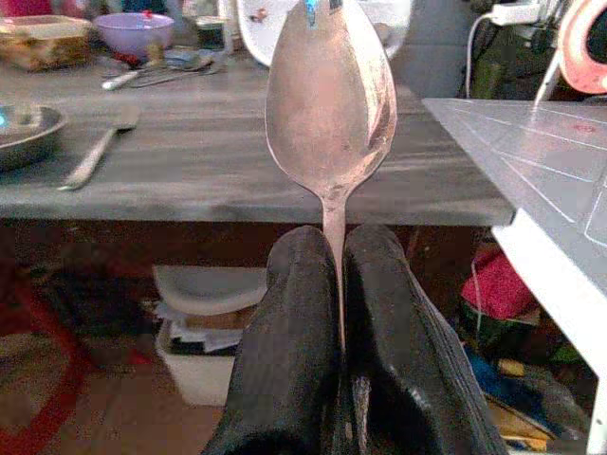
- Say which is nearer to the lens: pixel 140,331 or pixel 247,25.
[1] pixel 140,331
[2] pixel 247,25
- 2
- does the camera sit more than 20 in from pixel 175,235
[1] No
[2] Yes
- 1
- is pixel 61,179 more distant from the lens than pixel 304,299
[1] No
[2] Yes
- 2
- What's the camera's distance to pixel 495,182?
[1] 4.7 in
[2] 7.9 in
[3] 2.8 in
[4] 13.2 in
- 4
